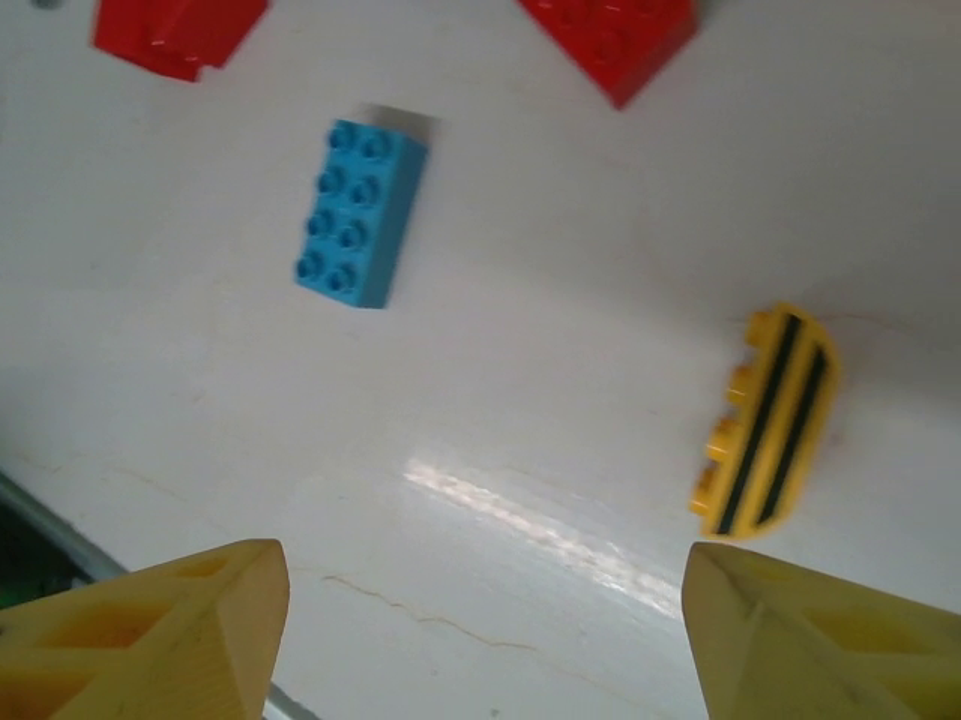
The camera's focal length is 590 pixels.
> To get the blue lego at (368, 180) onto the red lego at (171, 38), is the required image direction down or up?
up
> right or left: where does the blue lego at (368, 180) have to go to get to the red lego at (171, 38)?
left
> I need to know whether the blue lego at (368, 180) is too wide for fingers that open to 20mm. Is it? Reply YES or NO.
YES
